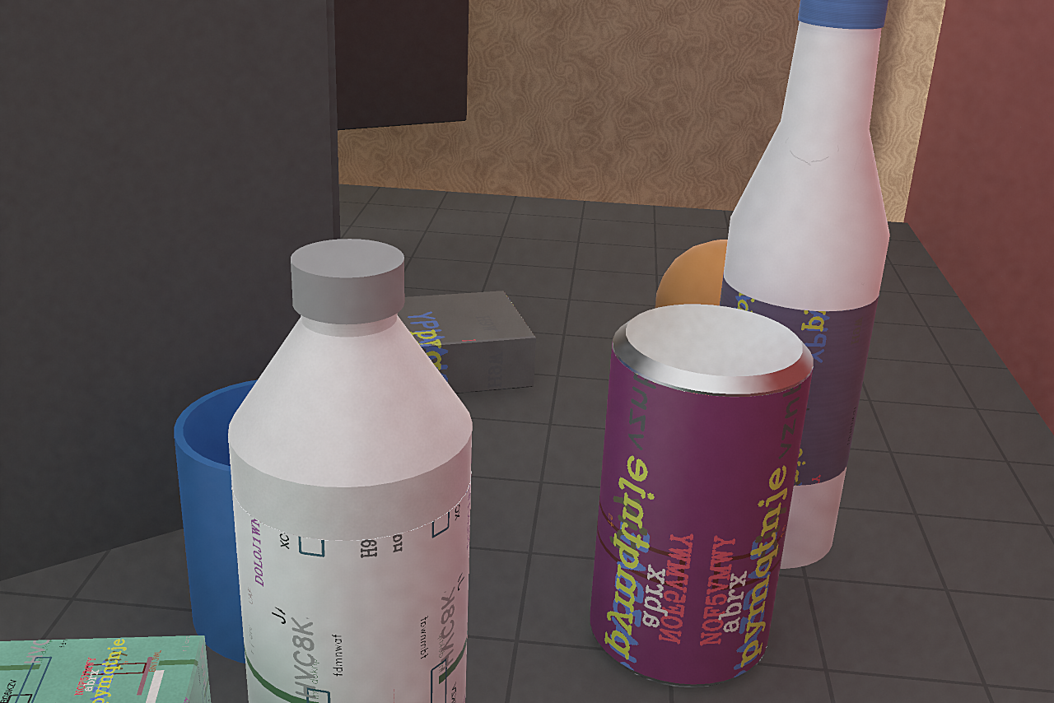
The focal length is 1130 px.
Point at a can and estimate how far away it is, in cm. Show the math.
Location: (696, 490)
Opposite edges: (684, 687), (716, 305)
Apparent size = sqrt((716 - 684)^2 + (687 - 305)^2) = 383 px
Actual size: about 13.3 cm
Distance = focal length * actual size / apparent size = 1130 * 13.3 / 383 = 39.2 cm
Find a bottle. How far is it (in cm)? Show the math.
Location: (352, 498)
Opposite edges: (230, 470), (470, 470)
Apparent size = 470 - 230 = 240 px
Actual size: about 6.6 cm
Distance = focal length * actual size / apparent size = 1130 * 6.6 / 240 = 31.1 cm
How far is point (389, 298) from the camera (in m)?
0.296
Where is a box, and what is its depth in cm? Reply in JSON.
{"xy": [473, 339], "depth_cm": 58.6}
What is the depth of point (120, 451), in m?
0.443
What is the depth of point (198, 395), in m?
0.453
